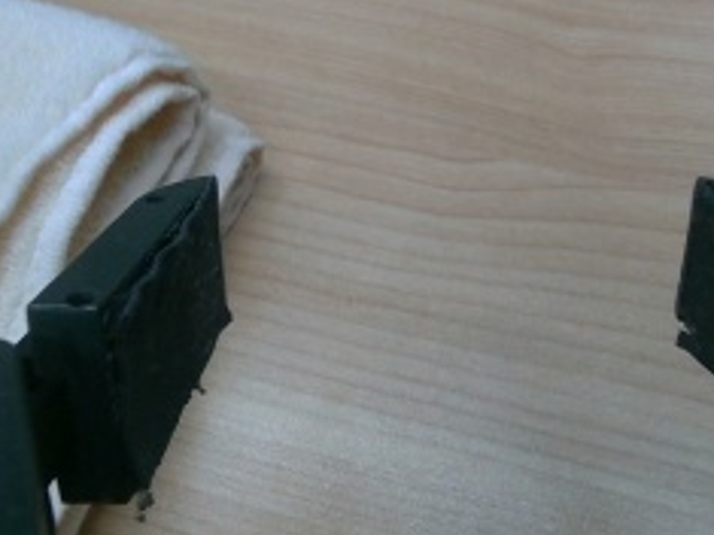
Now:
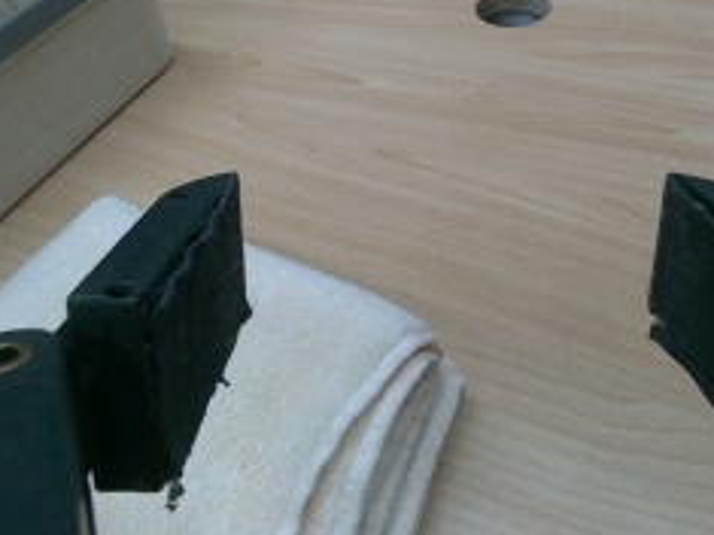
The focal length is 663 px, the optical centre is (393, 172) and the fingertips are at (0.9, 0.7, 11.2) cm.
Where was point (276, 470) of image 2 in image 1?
out of view
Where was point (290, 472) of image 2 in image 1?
out of view
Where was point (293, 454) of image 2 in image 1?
out of view
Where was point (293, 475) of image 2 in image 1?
out of view
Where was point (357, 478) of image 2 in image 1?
[49, 241]
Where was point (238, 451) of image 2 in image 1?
out of view
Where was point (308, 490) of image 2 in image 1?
out of view
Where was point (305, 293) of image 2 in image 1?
[4, 17]
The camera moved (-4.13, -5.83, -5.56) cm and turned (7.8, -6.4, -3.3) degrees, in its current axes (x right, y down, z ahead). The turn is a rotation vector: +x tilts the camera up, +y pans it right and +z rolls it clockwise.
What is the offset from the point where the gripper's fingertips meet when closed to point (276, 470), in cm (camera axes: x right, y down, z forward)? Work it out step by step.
In image 1: out of view, so can't triangulate
Depth: about 18.9 cm
Right of the camera = (x - centre x) * depth / focal length = (276 - 393) * 18.9 / 663 = -3.3 cm
Down from the camera = (y - centre y) * depth / focal length = (470 - 172) * 18.9 / 663 = 8.5 cm
From the fingertips = (right, down, depth) - fingertips = (-3.3, 8.5, 18.9) - (0.9, 0.7, 11.2) = (-4.2, 7.8, 7.7) cm
Would the fingertips close on that exact spot? no
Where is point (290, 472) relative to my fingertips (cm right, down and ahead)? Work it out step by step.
In image 1: out of view, so can't triangulate
Depth: about 18.7 cm
Right of the camera = (x - centre x) * depth / focal length = (290 - 393) * 18.7 / 663 = -2.9 cm
Down from the camera = (y - centre y) * depth / focal length = (472 - 172) * 18.7 / 663 = 8.5 cm
From the fingertips = (right, down, depth) - fingertips = (-2.9, 8.5, 18.7) - (0.9, 0.7, 11.2) = (-3.8, 7.8, 7.5) cm
Would the fingertips close on that exact spot? no
